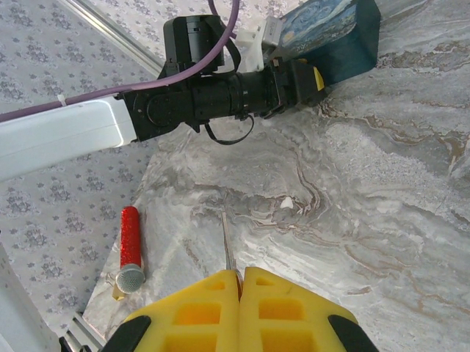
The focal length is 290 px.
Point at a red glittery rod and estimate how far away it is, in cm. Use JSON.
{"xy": [129, 215], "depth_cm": 67.6}
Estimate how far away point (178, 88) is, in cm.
33.3
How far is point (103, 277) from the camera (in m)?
0.69
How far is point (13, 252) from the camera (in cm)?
63.9
